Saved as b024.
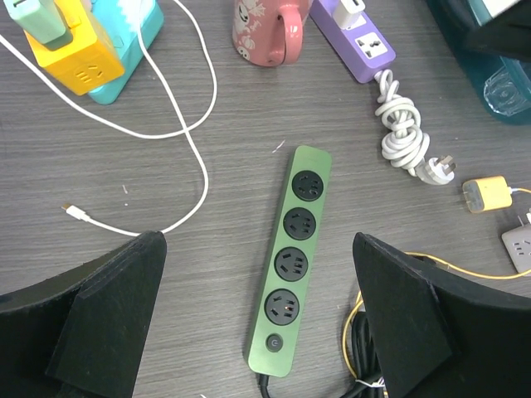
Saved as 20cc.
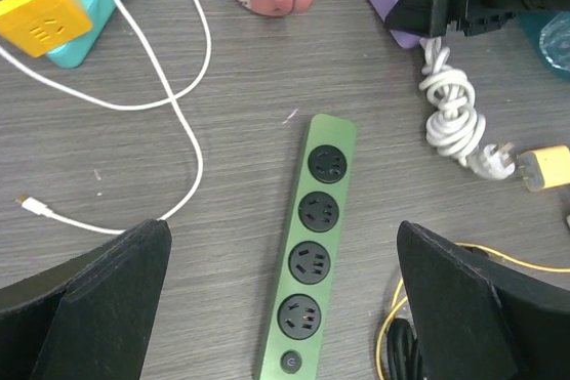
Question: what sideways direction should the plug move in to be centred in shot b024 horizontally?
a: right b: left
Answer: b

